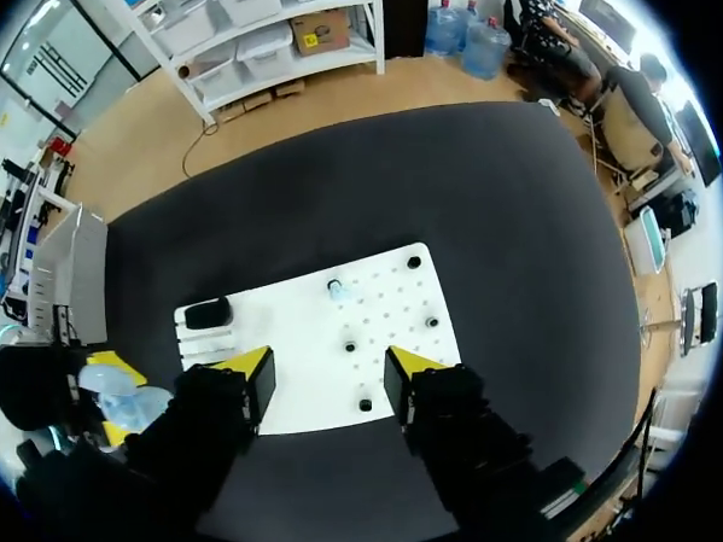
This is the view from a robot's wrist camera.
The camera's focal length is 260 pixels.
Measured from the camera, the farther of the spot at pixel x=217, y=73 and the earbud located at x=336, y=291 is the spot at pixel x=217, y=73.
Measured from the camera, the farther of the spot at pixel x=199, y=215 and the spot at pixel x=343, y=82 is the spot at pixel x=343, y=82.
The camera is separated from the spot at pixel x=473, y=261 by 25.4 cm.
